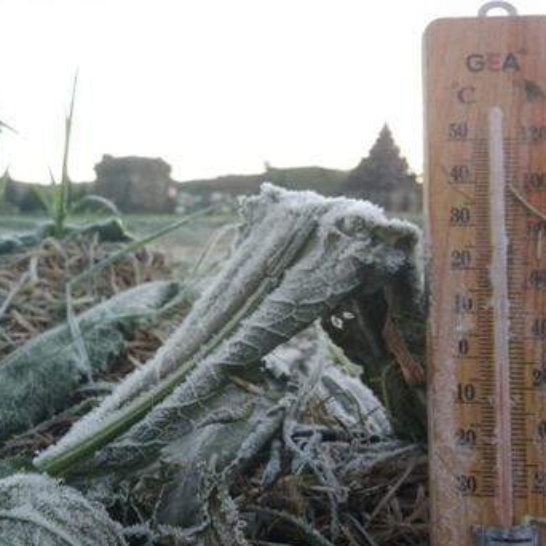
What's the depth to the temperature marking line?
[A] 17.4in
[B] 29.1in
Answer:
A
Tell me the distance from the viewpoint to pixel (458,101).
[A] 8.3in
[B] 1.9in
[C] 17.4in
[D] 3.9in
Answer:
C
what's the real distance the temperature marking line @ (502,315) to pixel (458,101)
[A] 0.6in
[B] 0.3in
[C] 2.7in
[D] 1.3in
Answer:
C
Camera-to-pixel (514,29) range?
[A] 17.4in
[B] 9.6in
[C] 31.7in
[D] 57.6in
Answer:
A
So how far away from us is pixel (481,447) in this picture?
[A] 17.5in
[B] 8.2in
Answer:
A
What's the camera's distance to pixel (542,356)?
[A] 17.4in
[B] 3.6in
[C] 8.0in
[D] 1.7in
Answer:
A
